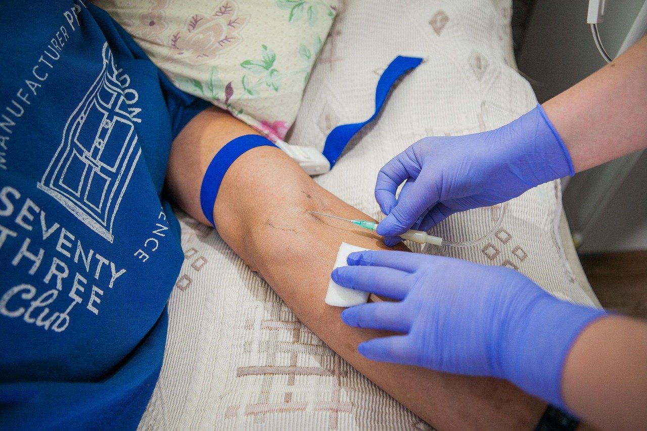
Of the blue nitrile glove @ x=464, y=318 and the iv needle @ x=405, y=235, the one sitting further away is the iv needle.
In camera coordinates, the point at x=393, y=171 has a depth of 485mm.
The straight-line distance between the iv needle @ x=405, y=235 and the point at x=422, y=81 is 230mm.
